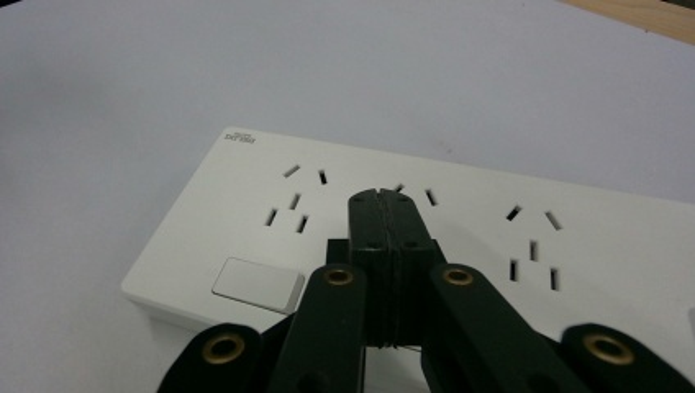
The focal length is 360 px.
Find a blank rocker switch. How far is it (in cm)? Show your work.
Pixel: (256, 285)
Edge pixels: (252, 305), (263, 266)
Span in pixels = sqrt((263 - 252)^2 + (305 - 266)^2) = 41 px
Real span: about 1.3 cm
Distance = focal length * real span / span in pixels = 360 * 1.3 / 41 = 11.4 cm
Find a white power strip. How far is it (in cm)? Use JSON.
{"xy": [458, 246], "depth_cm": 12.4}
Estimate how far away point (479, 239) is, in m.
0.125
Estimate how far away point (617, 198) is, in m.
0.131
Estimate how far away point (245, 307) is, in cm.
11.6
